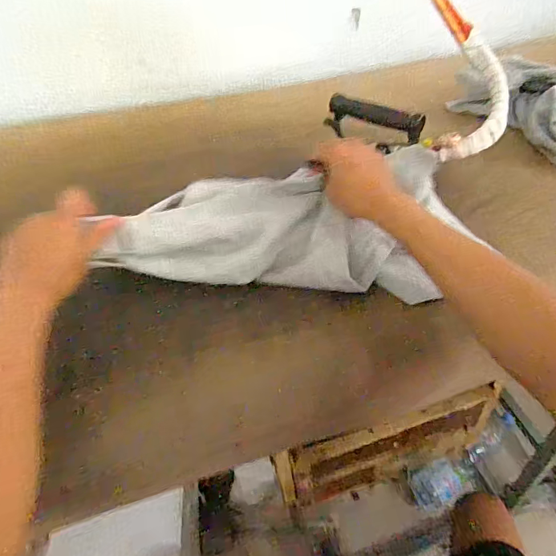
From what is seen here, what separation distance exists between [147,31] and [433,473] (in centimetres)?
137.0

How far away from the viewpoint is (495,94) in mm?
552

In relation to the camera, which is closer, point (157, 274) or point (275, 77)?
point (157, 274)

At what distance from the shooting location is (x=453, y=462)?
1077 millimetres

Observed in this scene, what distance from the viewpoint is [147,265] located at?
49.8 cm

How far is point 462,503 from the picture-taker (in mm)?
750

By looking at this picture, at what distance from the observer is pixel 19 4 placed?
0.96 meters

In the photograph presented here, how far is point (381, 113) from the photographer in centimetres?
59.0

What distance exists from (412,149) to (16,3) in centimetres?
103.8

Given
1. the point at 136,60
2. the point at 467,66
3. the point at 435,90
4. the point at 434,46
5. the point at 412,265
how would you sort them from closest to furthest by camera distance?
the point at 412,265
the point at 467,66
the point at 435,90
the point at 434,46
the point at 136,60

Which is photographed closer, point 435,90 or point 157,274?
point 157,274

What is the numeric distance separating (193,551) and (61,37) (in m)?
1.25

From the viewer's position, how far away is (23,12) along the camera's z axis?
979 millimetres

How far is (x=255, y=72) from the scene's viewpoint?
45.01 inches

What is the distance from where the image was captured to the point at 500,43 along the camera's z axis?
1267 millimetres

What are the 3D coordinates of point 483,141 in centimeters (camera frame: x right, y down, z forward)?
(28.9, -19.4, 54.2)

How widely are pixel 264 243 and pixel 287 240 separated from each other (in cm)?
2.9

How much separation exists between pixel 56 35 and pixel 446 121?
3.189 feet

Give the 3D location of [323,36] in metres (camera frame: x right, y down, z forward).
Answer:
(0.126, -0.667, 1.063)

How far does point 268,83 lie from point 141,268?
34.48 inches

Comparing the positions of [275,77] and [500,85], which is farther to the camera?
[275,77]

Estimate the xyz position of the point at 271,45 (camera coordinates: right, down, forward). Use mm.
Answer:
(-14, -659, 1102)

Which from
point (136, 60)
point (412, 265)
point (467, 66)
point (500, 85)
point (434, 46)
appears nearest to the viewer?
point (412, 265)
